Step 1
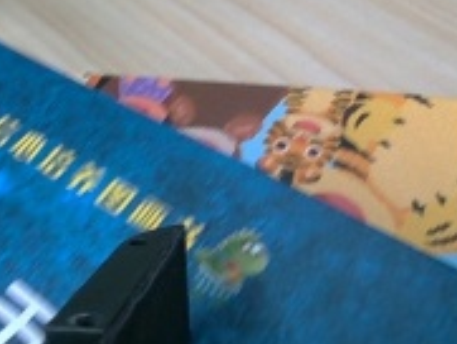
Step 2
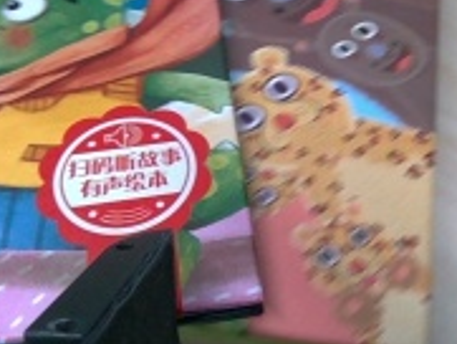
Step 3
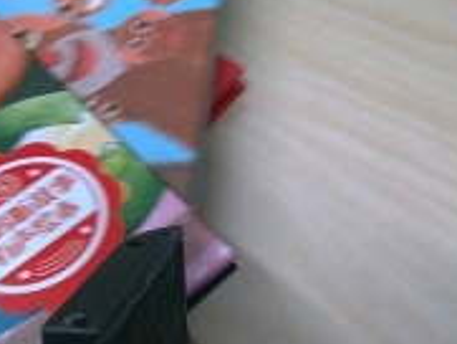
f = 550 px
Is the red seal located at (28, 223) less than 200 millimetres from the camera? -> Yes.
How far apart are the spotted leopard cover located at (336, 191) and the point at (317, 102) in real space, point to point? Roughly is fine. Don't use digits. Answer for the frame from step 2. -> Twenty-seven millimetres.
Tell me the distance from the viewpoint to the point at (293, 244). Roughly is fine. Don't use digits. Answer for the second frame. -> One hundred nineteen millimetres.
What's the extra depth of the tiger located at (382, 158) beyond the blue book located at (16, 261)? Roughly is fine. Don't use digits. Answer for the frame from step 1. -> Twenty-five millimetres.
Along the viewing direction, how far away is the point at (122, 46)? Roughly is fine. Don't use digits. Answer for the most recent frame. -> One hundred fifty millimetres.
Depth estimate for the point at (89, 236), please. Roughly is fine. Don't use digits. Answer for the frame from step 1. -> One hundred five millimetres.
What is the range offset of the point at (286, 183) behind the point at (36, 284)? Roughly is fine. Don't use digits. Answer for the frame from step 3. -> Fifty-five millimetres.
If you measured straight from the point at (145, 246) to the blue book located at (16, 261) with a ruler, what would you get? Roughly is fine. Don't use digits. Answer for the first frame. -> Thirty-two millimetres.
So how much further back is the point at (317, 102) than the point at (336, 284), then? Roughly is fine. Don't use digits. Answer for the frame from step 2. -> Twenty-nine millimetres.
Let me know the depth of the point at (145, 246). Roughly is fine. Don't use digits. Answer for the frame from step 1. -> Eighty-seven millimetres.
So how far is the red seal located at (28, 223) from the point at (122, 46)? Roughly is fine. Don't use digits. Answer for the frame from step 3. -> Fifty-five millimetres.
